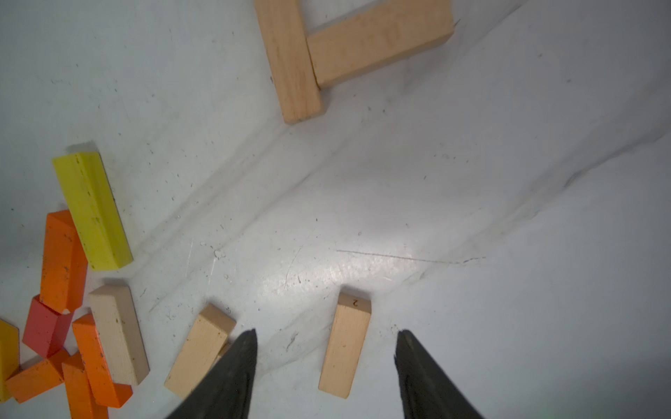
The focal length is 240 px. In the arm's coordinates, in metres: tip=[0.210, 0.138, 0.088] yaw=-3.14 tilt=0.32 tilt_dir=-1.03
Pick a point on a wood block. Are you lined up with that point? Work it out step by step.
Wood block: at (348, 330)
Spot straight below the gripper: (345, 261)
Gap right in the picture ≈ 0.004 m
Gap up in the picture ≈ -0.043 m
Picture right, in the arm's axes = (cos(yaw), sin(yaw)) = (cos(-3.14), sin(-3.14)) = (-1.000, -0.002)
Picture up, in the arm's axes = (-sin(yaw), cos(yaw)) = (0.002, -1.000)
Move = gap right × picture right + gap up × picture up = 0.004 × (-1.000, -0.002) + (-0.043) × (0.002, -1.000) = (-0.004, 0.043) m
New position = tip + move = (0.210, 0.138) + (-0.004, 0.043) = (0.206, 0.181) m
Length of the move = √((-0.004)² + 0.043²) = 0.043 m
Lined up (within 0.02 m)? 0.043 ≥ 0.02, so no
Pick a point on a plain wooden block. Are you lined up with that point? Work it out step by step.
Plain wooden block: at (110, 300)
Spot straight below the gripper: (345, 261)
Gap right in the picture ≈ -0.197 m
Gap up in the picture ≈ -0.044 m
Picture right, in the arm's axes = (cos(yaw), sin(yaw)) = (cos(-3.14), sin(-3.14)) = (-1.000, -0.002)
Picture up, in the arm's axes = (-sin(yaw), cos(yaw)) = (0.002, -1.000)
Move = gap right × picture right + gap up × picture up = -0.197 × (-1.000, -0.002) + (-0.044) × (0.002, -1.000) = (0.197, 0.044) m
New position = tip + move = (0.210, 0.138) + (0.197, 0.044) = (0.407, 0.182) m
Length of the move = √(0.197² + 0.044²) = 0.202 m
Lined up (within 0.02 m)? 0.202 ≥ 0.02, so no
